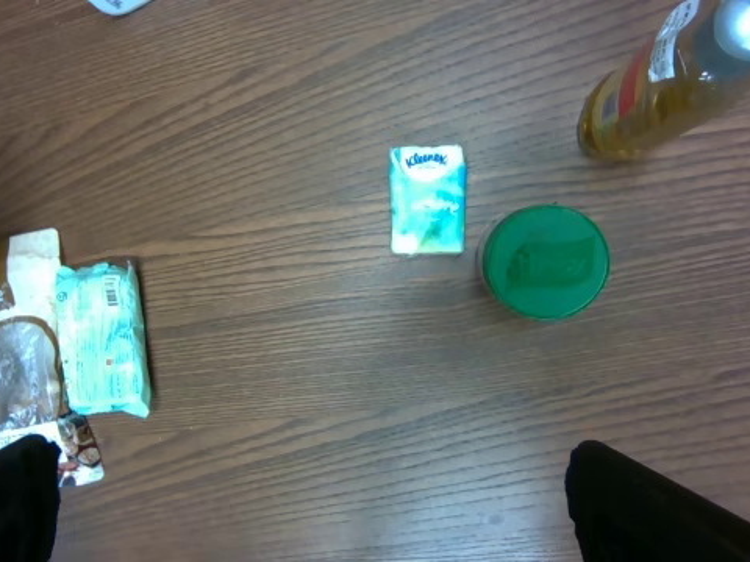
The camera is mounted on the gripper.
### Hey, how wide's the green-lidded jar at x=542, y=250? (in centimeters) Reply in plain English.
For the green-lidded jar at x=542, y=250, the width is 6.6 centimetres.

### What is the length of the teal packet at x=99, y=305 at its widest or tallest, whichever is longer? (in centimeters) Reply in plain English.
Based on the photo, the length of the teal packet at x=99, y=305 is estimated at 12.0 centimetres.

### Is the teal packet at x=99, y=305 or is the green-lidded jar at x=542, y=250 the farther one from the camera? Reply in plain English.
Of the teal packet at x=99, y=305 and the green-lidded jar at x=542, y=250, the more distant from the viewpoint is the teal packet.

